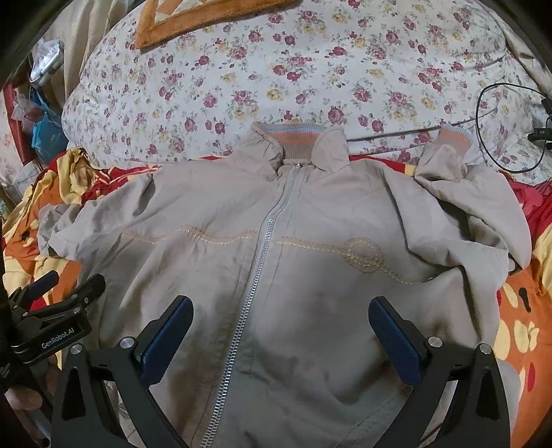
Q1. Where along the depth axis is the beige jacket at pixel 276,262, counting from the camera? No need to be exact. Answer in a sentence. If something is missing from the image, reply "None".
A1. The beige jacket at pixel 276,262 has a depth from the camera of 167 mm.

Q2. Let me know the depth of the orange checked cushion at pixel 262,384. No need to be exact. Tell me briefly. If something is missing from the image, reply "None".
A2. None

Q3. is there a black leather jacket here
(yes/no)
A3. No

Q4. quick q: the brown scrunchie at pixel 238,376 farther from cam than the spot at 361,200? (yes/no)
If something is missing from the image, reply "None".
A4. None

